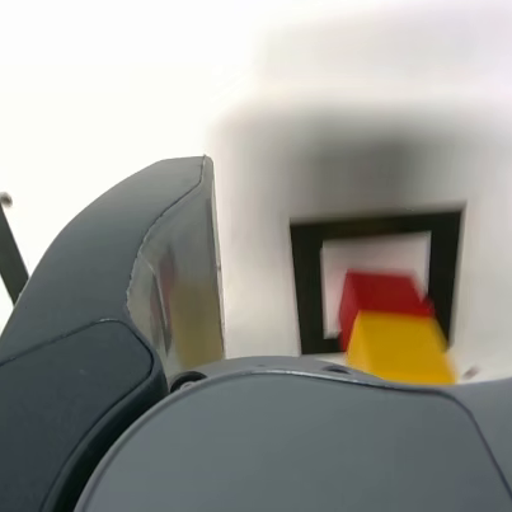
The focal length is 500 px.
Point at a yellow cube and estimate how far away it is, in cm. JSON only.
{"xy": [397, 347], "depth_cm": 24.8}
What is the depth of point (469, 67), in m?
0.24
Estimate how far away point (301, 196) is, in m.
0.28
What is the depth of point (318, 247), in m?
0.30
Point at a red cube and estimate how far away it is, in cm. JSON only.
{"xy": [383, 291], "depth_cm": 28.4}
